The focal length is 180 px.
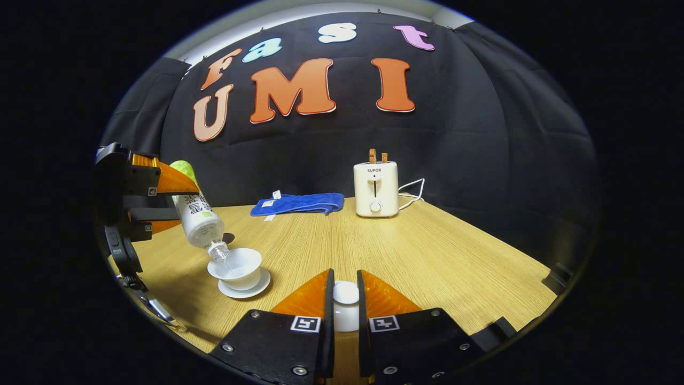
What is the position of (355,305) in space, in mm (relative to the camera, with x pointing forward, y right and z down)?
(98, 9, 86)

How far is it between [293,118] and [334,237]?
0.580m

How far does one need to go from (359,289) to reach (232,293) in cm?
18.4

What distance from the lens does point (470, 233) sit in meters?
0.306

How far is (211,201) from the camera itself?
30.62 inches

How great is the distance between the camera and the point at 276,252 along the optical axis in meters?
0.321

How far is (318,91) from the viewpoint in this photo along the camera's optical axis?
0.588 metres

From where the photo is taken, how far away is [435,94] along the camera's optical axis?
54.7 centimetres

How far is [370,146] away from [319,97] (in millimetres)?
328

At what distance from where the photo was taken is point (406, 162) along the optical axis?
0.691 meters

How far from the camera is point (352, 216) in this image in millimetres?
534

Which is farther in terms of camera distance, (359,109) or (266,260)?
(359,109)

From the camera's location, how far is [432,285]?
18.4 centimetres

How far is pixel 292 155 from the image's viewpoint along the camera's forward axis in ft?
2.311

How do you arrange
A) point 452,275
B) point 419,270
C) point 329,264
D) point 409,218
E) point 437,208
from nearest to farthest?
point 452,275
point 419,270
point 329,264
point 409,218
point 437,208

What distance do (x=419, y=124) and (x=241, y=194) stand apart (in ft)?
3.050

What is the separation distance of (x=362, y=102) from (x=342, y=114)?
99mm

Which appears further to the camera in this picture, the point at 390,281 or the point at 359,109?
the point at 359,109

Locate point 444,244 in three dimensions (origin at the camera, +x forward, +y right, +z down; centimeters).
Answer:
(28.7, 20.4, 10.8)

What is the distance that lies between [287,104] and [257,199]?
533 millimetres

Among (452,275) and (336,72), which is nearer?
(452,275)

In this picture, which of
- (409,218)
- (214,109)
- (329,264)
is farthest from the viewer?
(214,109)

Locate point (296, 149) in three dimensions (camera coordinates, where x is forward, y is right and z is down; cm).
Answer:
(69.3, -19.8, -23.2)
